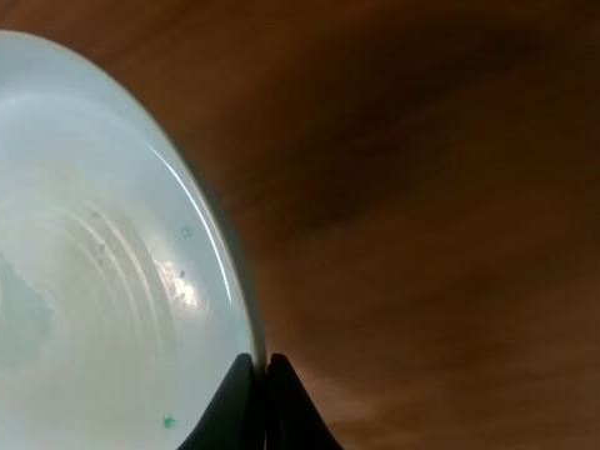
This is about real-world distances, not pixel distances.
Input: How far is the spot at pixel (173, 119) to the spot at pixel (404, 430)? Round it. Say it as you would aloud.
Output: twenty-three centimetres
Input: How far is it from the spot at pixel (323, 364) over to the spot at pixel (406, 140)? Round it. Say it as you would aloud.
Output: thirteen centimetres
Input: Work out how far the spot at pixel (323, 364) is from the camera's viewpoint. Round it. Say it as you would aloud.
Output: twenty-three centimetres
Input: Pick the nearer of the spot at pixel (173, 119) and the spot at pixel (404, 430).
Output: the spot at pixel (404, 430)
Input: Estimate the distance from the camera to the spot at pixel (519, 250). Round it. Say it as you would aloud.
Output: twenty centimetres
